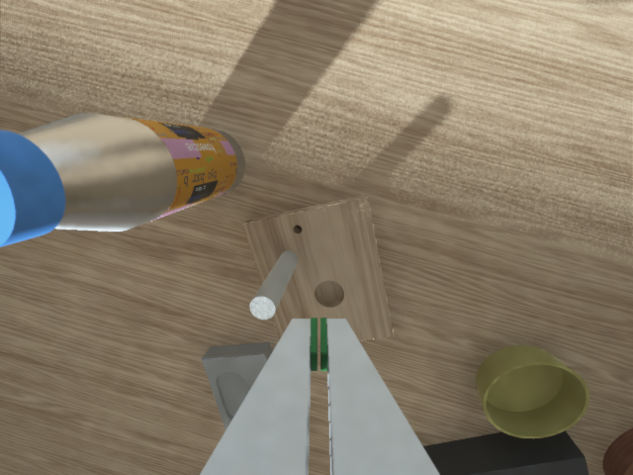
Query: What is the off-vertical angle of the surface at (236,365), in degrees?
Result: Approximately 90 deg
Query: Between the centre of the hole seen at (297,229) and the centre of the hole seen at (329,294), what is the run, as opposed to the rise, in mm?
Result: Approximately 53 mm
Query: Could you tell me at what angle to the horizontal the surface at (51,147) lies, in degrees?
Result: Approximately 72 deg
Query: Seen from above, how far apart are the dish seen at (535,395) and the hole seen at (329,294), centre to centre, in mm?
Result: Approximately 165 mm
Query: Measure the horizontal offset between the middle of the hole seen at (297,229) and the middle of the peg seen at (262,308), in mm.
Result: Approximately 23 mm
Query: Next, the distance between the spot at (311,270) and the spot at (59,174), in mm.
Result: Approximately 148 mm
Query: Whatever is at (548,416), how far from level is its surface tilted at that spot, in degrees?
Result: Approximately 81 deg
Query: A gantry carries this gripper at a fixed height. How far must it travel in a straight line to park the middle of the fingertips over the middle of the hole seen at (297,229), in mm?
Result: Approximately 27 mm
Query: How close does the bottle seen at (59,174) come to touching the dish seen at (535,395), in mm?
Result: Approximately 226 mm
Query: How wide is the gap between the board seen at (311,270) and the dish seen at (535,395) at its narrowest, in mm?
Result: Approximately 73 mm
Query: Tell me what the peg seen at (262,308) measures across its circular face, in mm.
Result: Approximately 13 mm
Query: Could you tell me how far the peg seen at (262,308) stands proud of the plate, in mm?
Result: Approximately 65 mm
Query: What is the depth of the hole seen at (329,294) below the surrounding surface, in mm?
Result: Approximately 9 mm
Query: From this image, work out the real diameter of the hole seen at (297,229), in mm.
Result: Approximately 6 mm
